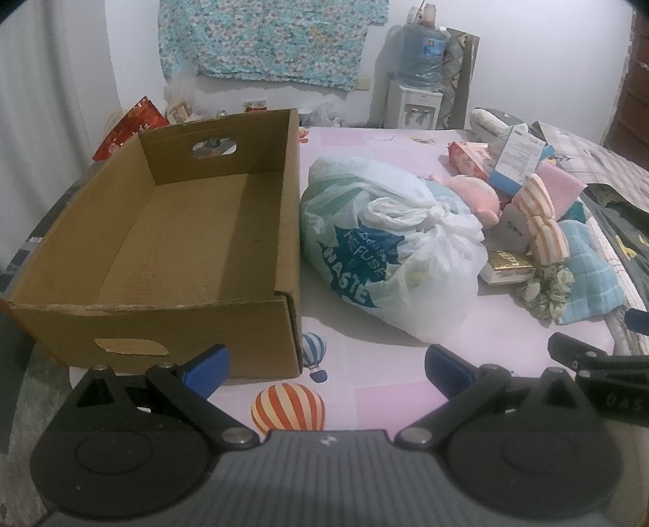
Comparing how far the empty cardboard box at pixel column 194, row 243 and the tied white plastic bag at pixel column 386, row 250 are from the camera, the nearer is the tied white plastic bag.
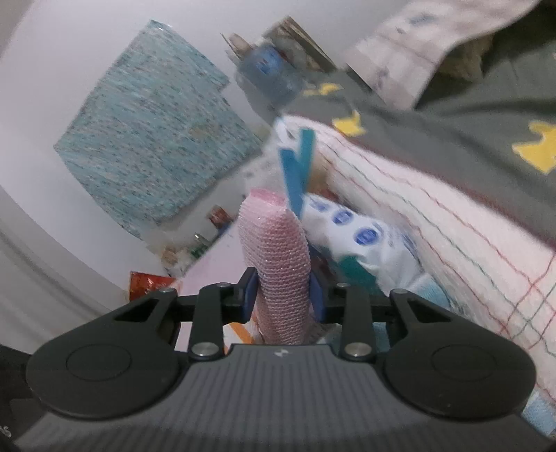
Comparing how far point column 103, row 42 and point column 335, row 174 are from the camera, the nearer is point column 335, row 174.
